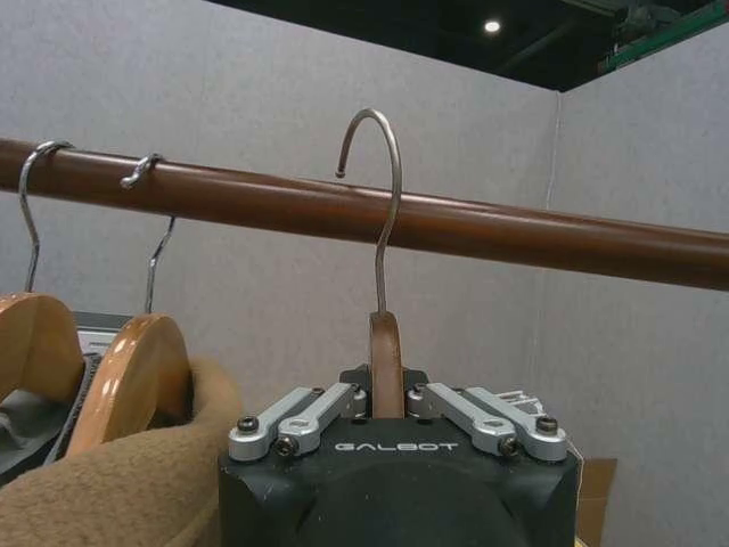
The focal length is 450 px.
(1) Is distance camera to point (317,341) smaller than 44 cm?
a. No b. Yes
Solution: a
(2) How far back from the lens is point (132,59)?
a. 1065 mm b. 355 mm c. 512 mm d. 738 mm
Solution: d
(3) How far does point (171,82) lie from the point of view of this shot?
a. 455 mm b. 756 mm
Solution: b
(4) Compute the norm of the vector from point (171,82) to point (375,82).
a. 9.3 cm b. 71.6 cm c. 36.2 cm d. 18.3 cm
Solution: c
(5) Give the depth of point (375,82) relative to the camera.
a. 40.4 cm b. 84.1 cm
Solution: b
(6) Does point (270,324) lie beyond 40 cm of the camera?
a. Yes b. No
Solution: a
